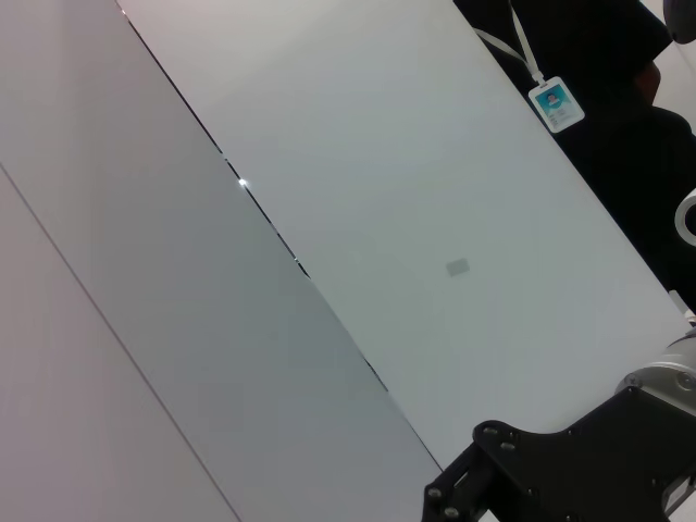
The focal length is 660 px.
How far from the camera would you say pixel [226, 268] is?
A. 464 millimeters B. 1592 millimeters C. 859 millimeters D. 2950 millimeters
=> C. 859 millimeters
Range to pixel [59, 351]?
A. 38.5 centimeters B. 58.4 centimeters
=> B. 58.4 centimeters
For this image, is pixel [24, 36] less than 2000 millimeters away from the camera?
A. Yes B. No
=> A. Yes
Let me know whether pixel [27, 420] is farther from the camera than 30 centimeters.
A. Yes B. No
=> A. Yes
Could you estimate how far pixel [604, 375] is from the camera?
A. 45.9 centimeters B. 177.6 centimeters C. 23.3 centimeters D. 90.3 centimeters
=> D. 90.3 centimeters
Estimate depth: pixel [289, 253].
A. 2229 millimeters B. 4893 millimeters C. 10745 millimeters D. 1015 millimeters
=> D. 1015 millimeters
